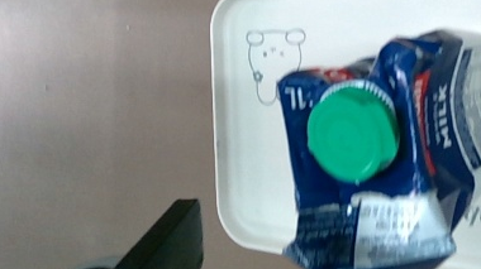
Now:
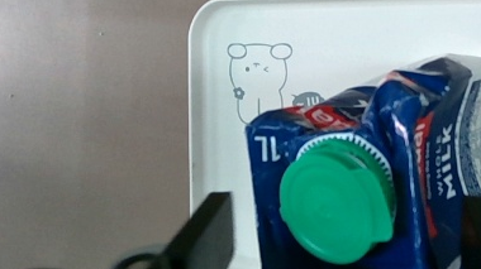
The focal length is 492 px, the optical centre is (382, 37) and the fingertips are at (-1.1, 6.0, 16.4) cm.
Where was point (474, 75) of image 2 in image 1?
[464, 43]
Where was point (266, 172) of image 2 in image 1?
[295, 119]
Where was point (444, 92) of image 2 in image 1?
[438, 54]
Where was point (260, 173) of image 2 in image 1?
[290, 120]
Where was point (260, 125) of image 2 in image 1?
[288, 81]
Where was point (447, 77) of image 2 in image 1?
[440, 42]
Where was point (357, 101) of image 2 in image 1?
[366, 67]
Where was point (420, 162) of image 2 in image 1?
[420, 113]
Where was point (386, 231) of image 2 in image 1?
[392, 151]
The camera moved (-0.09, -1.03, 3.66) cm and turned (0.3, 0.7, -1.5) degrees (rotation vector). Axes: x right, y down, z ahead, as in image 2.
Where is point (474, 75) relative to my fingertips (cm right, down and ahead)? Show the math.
In image 1: (464, 43)
Lens distortion: small
Corrected for the turn = (464, 43) rotated by (-0.3, -0.7, 1.5) degrees = (458, 48)
Disparity in y = 48 - 75 = -27 px
Pixels from centre = 48 - 37 = 11 px
Depth = (focal length * move down - pixels from centre * move ahead) / disparity = (492 * (-1.03) - 11 * 3.66) / (-27) = (-506.76 - 40.26) / (-27) = -547.02 / (-27) = 20.3 cm
Right of the camera = (x - centre x) * depth / focal length = (474 - 382) * 20.3 / 492 = 3.8 cm
Down from the camera = (y - centre y) * depth / focal length = (75 - 37) * 20.3 / 492 = 1.6 cm
Offset = (right, down, depth) - fingertips = (3.8, 1.6, 20.3) - (-1.1, 6.0, 16.4) = (4.9, -4.4, 3.9) cm
Would closing now pinch that exact spot? no
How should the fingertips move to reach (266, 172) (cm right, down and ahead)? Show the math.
In image 1: (295, 119)
Lens distortion: small
Corrected for the turn = (295, 119) rotated by (-0.3, -0.7, 1.5) degrees = (287, 119)
Disparity in y = 119 - 172 = -53 px
Pixels from centre = 119 - 37 = 82 px
Depth = (focal length * move down - pixels from centre * move ahead) / disparity = (492 * (-1.03) - 82 * 3.66) / (-53) = (-506.76 - 300.12) / (-53) = -806.88 / (-53) = 15.2 cm
Right of the camera = (x - centre x) * depth / focal length = (266 - 382) * 15.2 / 492 = -3.6 cm
Down from the camera = (y - centre y) * depth / focal length = (172 - 37) * 15.2 / 492 = 4.2 cm
Offset = (right, down, depth) - fingertips = (-3.6, 4.2, 15.2) - (-1.1, 6.0, 16.4) = (-2.5, -1.8, -1.2) cm
Would closing now pinch that exact spot? no
